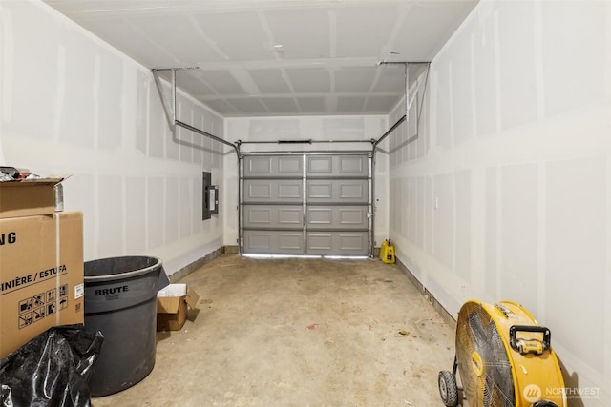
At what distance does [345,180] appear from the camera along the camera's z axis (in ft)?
18.2

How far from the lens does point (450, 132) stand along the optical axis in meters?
2.66

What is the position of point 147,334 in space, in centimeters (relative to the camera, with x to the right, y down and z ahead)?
(-109, 90, 185)

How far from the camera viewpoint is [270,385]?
1.82 m

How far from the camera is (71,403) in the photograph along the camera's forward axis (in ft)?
4.01

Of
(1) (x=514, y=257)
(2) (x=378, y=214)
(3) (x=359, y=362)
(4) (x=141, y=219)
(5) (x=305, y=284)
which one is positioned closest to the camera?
(1) (x=514, y=257)

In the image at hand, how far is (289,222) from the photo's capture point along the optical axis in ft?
18.5

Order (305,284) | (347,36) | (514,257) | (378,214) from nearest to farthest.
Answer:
(514,257), (347,36), (305,284), (378,214)

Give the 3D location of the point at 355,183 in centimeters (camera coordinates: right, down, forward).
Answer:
(103, -41, 553)

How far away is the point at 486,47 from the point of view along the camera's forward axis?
204 centimetres

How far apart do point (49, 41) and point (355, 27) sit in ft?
8.23

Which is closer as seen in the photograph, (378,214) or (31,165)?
(31,165)

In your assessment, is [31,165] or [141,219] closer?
[31,165]

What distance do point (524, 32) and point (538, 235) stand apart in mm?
1216

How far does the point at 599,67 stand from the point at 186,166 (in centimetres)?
439

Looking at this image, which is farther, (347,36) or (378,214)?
(378,214)

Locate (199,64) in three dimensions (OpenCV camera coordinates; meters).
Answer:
(-1.27, -1.67, 3.22)

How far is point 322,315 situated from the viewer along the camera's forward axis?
284cm

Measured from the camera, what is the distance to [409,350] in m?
2.21

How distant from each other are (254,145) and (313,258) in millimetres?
2667

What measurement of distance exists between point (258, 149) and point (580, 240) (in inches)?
204

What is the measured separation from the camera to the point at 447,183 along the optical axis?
2744mm

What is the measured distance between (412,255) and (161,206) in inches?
140
